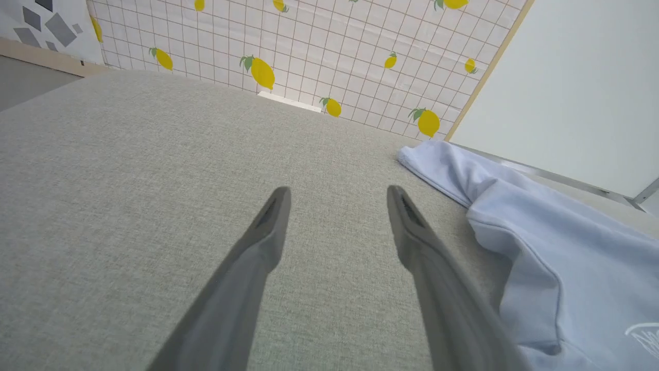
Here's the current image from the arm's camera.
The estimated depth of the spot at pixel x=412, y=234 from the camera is 3 in.
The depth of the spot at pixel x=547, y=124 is 41 in.
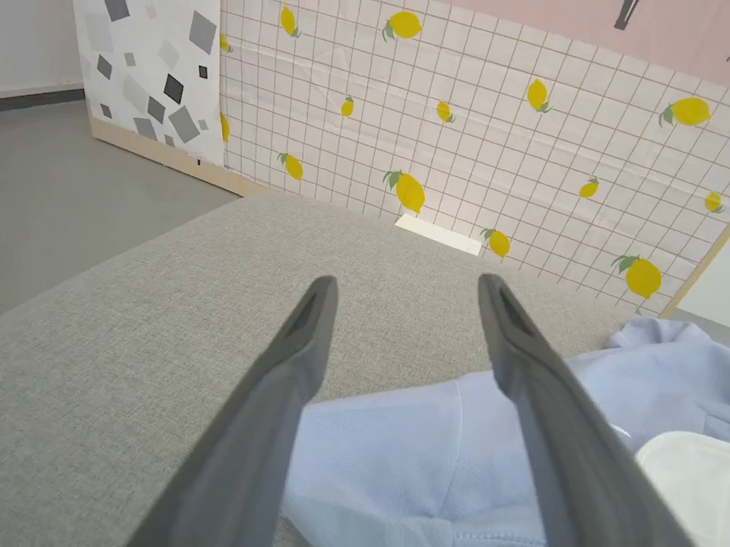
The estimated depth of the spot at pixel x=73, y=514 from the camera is 7 in.
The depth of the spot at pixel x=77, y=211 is 39 in.
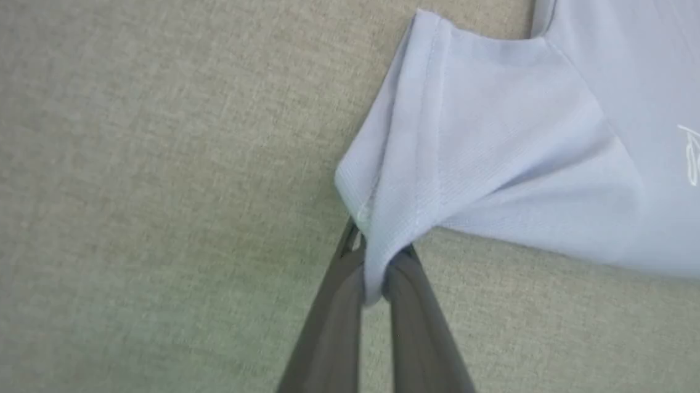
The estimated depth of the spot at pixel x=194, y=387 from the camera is 4 in.
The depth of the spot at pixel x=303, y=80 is 5 in.
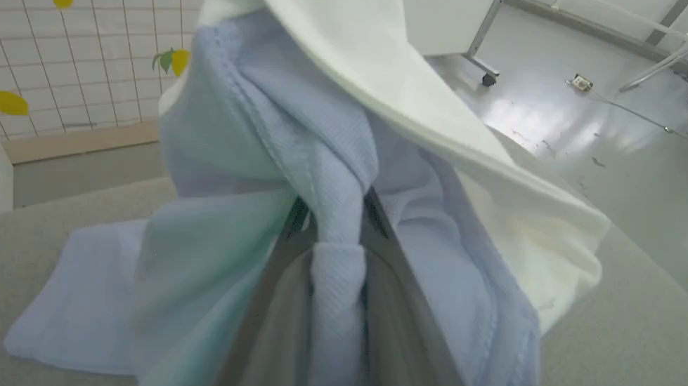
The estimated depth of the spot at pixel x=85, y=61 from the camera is 24 in.
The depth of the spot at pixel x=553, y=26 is 106 in.
